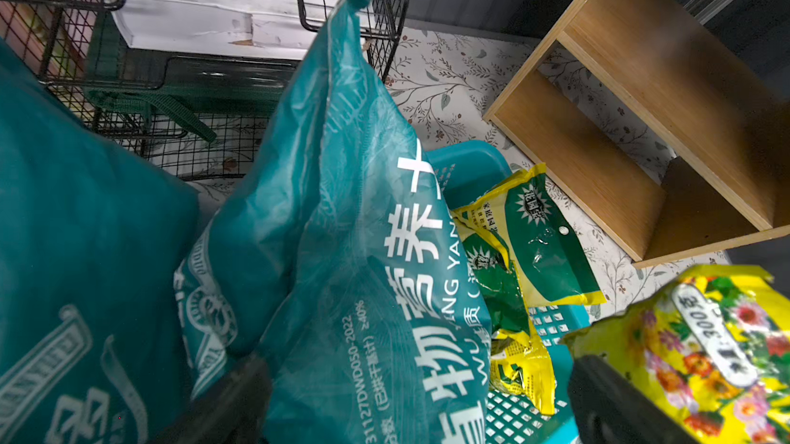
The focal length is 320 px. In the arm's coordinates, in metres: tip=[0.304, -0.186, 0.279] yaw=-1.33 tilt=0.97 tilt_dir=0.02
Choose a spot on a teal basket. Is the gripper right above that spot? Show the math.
Teal basket: pixel (525, 436)
Where the gripper would land: (387, 369)
Error right in the picture ≈ 0.151 m
Error up in the picture ≈ -0.051 m
Picture right, in the arm's axes = (cos(yaw), sin(yaw)) = (cos(-1.33), sin(-1.33)) = (0.238, -0.971)
Picture up, in the arm's axes = (-sin(yaw), cos(yaw)) = (0.971, 0.238)
Move = error right × picture right + error up × picture up = 0.151 × (0.238, -0.971) + (-0.051) × (0.971, 0.238) = (-0.014, -0.159) m
Target = tip + move = (0.304, -0.186) + (-0.014, -0.159) = (0.290, -0.345) m
Distance to move = √((-0.014)² + (-0.159)²) = 0.160 m
Lined up (within 0.02 m)? 0.160 ≥ 0.02, so no
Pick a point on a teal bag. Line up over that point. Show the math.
Teal bag: pixel (77, 223)
Where the gripper would land: (387, 369)
Error right in the picture ≈ -0.094 m
Error up in the picture ≈ 0.033 m
Picture right, in the arm's axes = (cos(yaw), sin(yaw)) = (cos(-1.33), sin(-1.33)) = (0.238, -0.971)
Picture up, in the arm's axes = (-sin(yaw), cos(yaw)) = (0.971, 0.238)
Move = error right × picture right + error up × picture up = -0.094 × (0.238, -0.971) + 0.033 × (0.971, 0.238) = (0.010, 0.099) m
Target = tip + move = (0.304, -0.186) + (0.010, 0.099) = (0.314, -0.087) m
Distance to move = √(0.010² + 0.099²) = 0.100 m
Lined up before moving (within 0.02 m)? 0.100 ≥ 0.02, so no
